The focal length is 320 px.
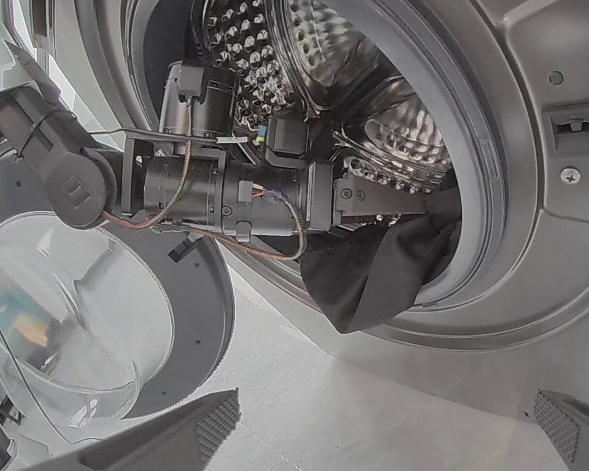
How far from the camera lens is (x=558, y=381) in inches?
8.07

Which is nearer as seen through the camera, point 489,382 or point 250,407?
point 489,382

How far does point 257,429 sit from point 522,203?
736 mm

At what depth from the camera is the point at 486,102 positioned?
0.324 feet

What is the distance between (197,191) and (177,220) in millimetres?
26

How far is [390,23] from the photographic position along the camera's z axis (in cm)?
10.0

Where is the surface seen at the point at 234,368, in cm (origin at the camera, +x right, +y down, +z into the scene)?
(-17.7, 36.5, 86.8)

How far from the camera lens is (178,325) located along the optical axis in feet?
1.44

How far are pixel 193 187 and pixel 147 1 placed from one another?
12.1 cm

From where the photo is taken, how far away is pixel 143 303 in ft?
1.32

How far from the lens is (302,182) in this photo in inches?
8.45

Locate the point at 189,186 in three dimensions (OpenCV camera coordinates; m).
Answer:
(-0.069, -0.031, 0.210)

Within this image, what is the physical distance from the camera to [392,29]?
101mm

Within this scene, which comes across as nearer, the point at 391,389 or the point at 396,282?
the point at 396,282

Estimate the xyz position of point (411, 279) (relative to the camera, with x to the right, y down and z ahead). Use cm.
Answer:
(8.9, 3.5, 23.1)

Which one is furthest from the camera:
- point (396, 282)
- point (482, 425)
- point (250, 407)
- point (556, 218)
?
point (250, 407)

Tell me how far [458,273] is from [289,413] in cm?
59.8

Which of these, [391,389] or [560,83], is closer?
[560,83]

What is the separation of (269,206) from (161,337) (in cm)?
32.3

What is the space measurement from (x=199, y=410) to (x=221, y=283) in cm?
35.6

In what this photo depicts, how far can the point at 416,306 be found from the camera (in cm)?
25.8

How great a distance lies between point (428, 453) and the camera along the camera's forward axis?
0.41 meters

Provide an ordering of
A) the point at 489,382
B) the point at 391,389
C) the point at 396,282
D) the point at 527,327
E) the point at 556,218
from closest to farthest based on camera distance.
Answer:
the point at 556,218, the point at 527,327, the point at 396,282, the point at 489,382, the point at 391,389
